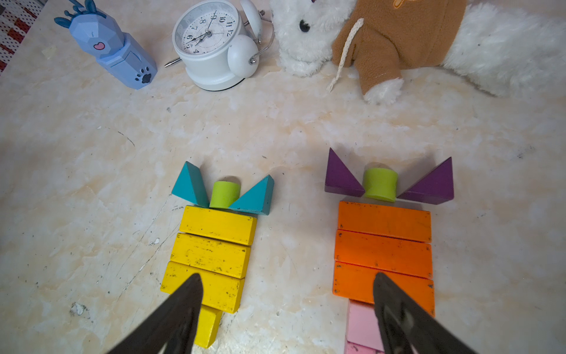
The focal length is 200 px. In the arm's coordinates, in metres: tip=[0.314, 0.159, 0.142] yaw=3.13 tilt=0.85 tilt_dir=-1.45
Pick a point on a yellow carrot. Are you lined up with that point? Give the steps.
Yellow carrot: pixel (211, 254)
Spot straight below the gripper: (303, 271)
Offset right in the image ≈ -0.102 m
Offset up in the image ≈ 0.015 m
Image right, in the arm's axes = (cos(yaw), sin(yaw)) = (cos(3.13), sin(3.13)) = (-1.000, 0.012)
Image up, in the arm's axes = (-sin(yaw), cos(yaw)) = (-0.012, -1.000)
Move = offset right × image right + offset up × image up = -0.102 × (-1.000, 0.012) + 0.015 × (-0.012, -1.000) = (0.102, -0.016) m
Target = tip + move = (0.314, 0.159) + (0.102, -0.016) = (0.416, 0.143) m
Distance to move = √(0.102² + (-0.016)²) = 0.103 m
Lined up (within 0.02 m)? 0.103 ≥ 0.02, so no
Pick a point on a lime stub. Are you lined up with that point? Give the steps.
Lime stub: pixel (225, 194)
Spot straight below the gripper: (303, 271)
Offset right in the image ≈ -0.091 m
Offset up in the image ≈ 0.079 m
Image right, in the arm's axes = (cos(yaw), sin(yaw)) = (cos(3.13), sin(3.13)) = (-1.000, 0.012)
Image up, in the arm's axes = (-sin(yaw), cos(yaw)) = (-0.012, -1.000)
Move = offset right × image right + offset up × image up = -0.091 × (-1.000, 0.012) + 0.079 × (-0.012, -1.000) = (0.090, -0.080) m
Target = tip + move = (0.314, 0.159) + (0.090, -0.080) = (0.404, 0.079) m
Distance to move = √(0.090² + (-0.080)²) = 0.120 m
Lined up (within 0.02 m)? 0.120 ≥ 0.02, so no
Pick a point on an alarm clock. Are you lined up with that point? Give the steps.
Alarm clock: pixel (211, 40)
Spot straight below the gripper: (303, 271)
Offset right in the image ≈ -0.118 m
Offset up in the image ≈ 0.278 m
Image right, in the arm's axes = (cos(yaw), sin(yaw)) = (cos(3.13), sin(3.13)) = (-1.000, 0.012)
Image up, in the arm's axes = (-sin(yaw), cos(yaw)) = (-0.012, -1.000)
Move = offset right × image right + offset up × image up = -0.118 × (-1.000, 0.012) + 0.278 × (-0.012, -1.000) = (0.115, -0.279) m
Target = tip + move = (0.314, 0.159) + (0.115, -0.279) = (0.429, -0.120) m
Distance to move = √(0.115² + (-0.279)²) = 0.302 m
Lined up (within 0.02 m)? 0.302 ≥ 0.02, so no
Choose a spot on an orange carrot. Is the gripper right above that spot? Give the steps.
Orange carrot: pixel (384, 251)
Spot straight below the gripper: (303, 271)
Offset right in the image ≈ 0.082 m
Offset up in the image ≈ 0.020 m
Image right, in the arm's axes = (cos(yaw), sin(yaw)) = (cos(3.13), sin(3.13)) = (-1.000, 0.012)
Image up, in the arm's axes = (-sin(yaw), cos(yaw)) = (-0.012, -1.000)
Move = offset right × image right + offset up × image up = 0.082 × (-1.000, 0.012) + 0.020 × (-0.012, -1.000) = (-0.082, -0.019) m
Target = tip + move = (0.314, 0.159) + (-0.082, -0.019) = (0.232, 0.140) m
Distance to move = √((-0.082)² + (-0.019)²) = 0.084 m
Lined up (within 0.02 m)? 0.084 ≥ 0.02, so no
